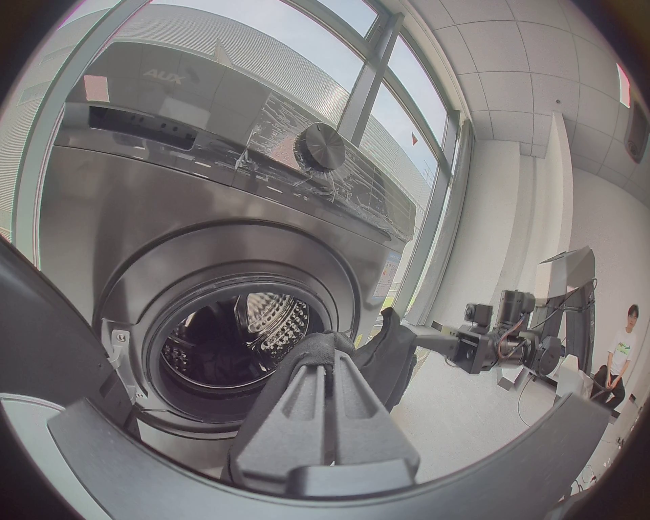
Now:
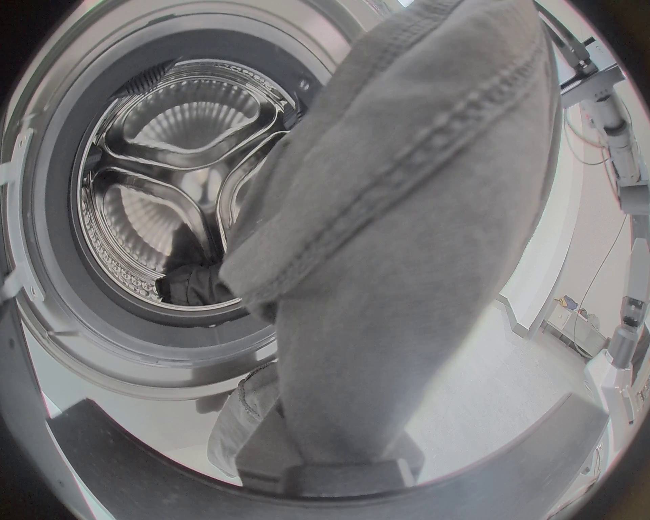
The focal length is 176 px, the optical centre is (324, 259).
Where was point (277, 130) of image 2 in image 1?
hidden
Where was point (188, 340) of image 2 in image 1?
[226, 410]
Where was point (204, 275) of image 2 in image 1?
[226, 357]
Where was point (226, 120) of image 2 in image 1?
hidden
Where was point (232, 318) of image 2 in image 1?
[249, 396]
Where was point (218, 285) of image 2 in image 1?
[236, 367]
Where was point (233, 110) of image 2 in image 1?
hidden
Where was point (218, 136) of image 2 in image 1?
hidden
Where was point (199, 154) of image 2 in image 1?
hidden
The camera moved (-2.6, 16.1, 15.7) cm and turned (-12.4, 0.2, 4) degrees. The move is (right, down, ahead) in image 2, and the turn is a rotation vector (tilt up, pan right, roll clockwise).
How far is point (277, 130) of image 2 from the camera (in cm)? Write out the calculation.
Same point in image 1: hidden, so can't triangulate
Depth by eye ~ 35.9 cm
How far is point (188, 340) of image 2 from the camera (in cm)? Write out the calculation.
Same point in image 1: (226, 410)
Lens distortion: too large to triangulate
Depth by eye ~ 15.1 cm
